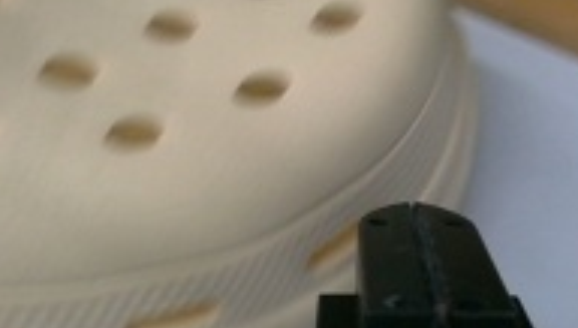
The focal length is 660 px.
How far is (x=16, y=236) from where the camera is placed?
4.81 inches

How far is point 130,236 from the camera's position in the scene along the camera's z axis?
123 millimetres

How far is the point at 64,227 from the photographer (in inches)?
4.81

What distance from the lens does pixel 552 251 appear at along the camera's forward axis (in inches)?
6.63

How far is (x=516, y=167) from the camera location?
0.603ft

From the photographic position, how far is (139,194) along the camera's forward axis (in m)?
0.123

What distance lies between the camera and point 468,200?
0.592ft
